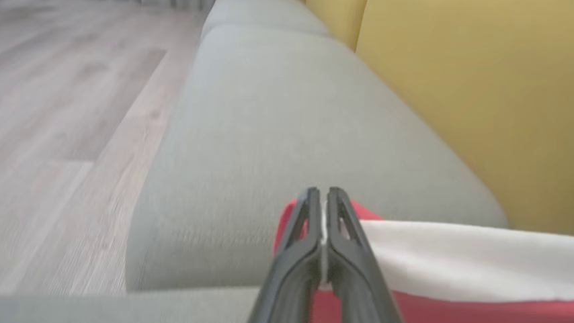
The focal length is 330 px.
Judge whether the surface at (128, 168) lies more than 1600 mm away from the camera. Reply YES or NO.
=> NO.
If I'm looking through this camera, how far away is the surface at (28, 3)?
=> About 2619 mm.
In this picture, how far from the camera is the surface at (31, 153)?
=> About 1038 mm.
camera to the surface at (392, 2) distance pls
=> About 1046 mm.
The surface at (494, 215) and the surface at (124, 112): which of them is farther from the lens?
=> The surface at (124, 112).
How far away from the viewer does the surface at (178, 152) sit?
=> About 505 mm.
Q: distance between the surface at (31, 153) and the surface at (128, 168)?
=> About 290 mm.
